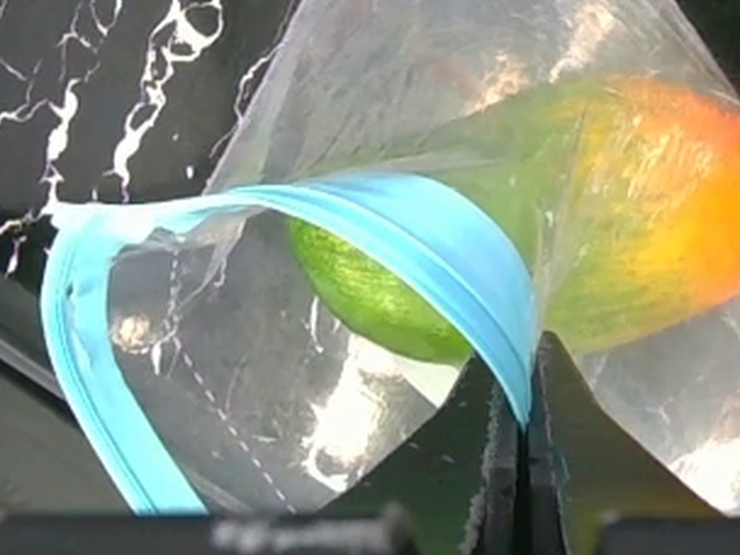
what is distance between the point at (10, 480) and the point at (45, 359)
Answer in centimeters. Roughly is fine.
6 cm

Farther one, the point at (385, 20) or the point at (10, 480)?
the point at (10, 480)

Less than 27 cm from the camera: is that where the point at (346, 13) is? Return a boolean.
false

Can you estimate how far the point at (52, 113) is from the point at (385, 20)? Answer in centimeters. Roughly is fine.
16 cm

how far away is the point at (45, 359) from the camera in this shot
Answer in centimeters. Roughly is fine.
43 cm

